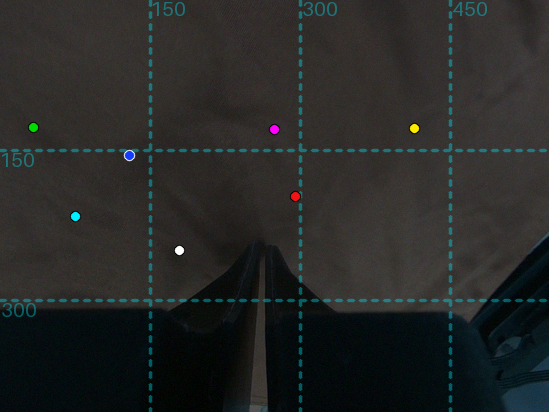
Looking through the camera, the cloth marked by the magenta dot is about 0.138 m away.
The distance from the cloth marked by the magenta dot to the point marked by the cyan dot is 0.083 m.
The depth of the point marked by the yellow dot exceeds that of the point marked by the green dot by 0.055 m.
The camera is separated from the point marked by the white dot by 0.143 m.
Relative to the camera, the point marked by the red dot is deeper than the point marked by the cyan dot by 0.030 m.
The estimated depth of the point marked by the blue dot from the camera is 0.122 m.
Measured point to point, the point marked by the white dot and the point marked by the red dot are 0.056 m apart.
